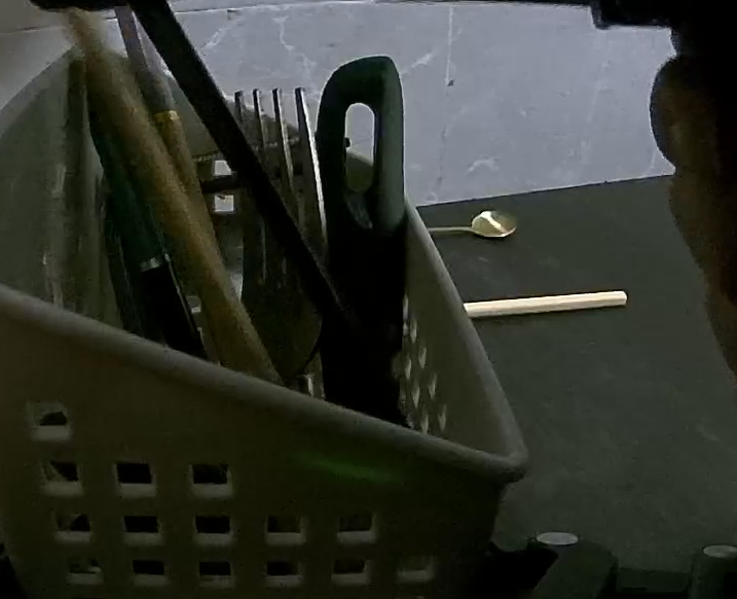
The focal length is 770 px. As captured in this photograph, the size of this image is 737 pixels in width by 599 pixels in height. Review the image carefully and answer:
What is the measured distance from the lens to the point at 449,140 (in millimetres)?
511

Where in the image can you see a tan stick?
(156,188)

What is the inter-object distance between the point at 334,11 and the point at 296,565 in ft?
1.28

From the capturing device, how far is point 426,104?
49.1cm

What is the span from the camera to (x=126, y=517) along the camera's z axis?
0.10 meters

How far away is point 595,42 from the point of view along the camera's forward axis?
1.728 ft

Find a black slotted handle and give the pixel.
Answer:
[367, 188]

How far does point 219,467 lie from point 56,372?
0.077ft

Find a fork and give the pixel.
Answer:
(274, 127)

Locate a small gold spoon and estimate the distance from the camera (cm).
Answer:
(485, 226), 48.7 cm

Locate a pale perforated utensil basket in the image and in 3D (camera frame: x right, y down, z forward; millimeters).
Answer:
(238, 487), at (-16, 23, 92)

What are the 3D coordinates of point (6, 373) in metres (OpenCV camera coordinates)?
(-0.042, 0.009, 0.082)

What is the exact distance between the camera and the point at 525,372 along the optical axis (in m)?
0.36

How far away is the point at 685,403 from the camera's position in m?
0.35

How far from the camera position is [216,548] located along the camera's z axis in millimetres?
96

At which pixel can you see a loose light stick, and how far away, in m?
(547, 304), 0.415 m

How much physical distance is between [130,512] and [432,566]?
0.136ft

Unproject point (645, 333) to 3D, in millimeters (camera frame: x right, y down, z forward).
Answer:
(152, 18, 403)

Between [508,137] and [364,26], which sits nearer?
[364,26]

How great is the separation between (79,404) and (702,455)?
305mm

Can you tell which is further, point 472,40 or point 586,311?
point 472,40

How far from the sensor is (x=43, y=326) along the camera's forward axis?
80 mm

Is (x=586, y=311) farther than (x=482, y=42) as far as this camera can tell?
No
